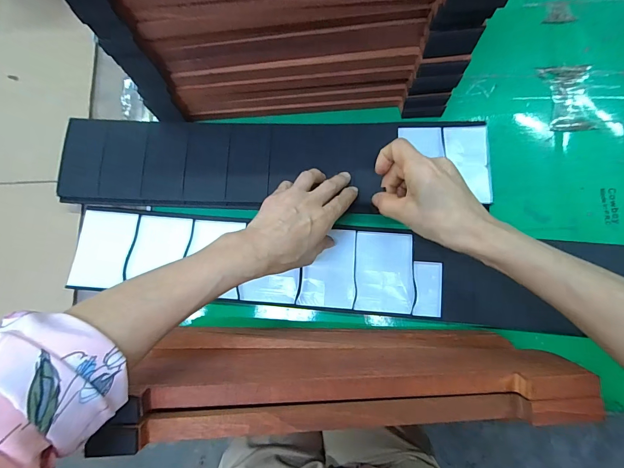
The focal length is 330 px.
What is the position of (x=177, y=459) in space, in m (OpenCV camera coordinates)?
(-0.397, 0.667, 0.977)

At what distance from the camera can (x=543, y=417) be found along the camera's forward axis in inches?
8.90

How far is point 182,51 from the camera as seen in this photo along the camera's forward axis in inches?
12.72

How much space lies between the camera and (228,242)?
27.3 centimetres

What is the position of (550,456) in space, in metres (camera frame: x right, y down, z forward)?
(0.664, 0.619, 0.919)

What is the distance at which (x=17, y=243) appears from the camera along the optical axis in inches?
19.89

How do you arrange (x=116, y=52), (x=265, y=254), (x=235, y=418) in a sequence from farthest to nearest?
(x=116, y=52), (x=265, y=254), (x=235, y=418)

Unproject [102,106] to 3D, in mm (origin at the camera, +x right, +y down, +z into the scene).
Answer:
(-275, -167, 434)

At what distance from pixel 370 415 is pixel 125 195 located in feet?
1.133

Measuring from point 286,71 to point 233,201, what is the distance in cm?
15.5

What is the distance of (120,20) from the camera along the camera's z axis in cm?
27.3

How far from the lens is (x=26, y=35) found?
1.530 ft

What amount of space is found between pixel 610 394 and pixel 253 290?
15.70 inches

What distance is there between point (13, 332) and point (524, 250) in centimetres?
32.1

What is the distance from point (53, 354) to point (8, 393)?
22 millimetres

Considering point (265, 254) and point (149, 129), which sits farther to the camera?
point (149, 129)

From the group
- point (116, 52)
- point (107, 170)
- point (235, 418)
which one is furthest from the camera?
point (107, 170)

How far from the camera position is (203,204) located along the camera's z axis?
1.270 feet

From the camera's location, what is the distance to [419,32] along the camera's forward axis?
1.042 ft

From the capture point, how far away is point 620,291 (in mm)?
216

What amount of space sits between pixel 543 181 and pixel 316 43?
300 mm

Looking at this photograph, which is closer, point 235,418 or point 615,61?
point 235,418

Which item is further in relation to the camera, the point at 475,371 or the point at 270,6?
the point at 270,6
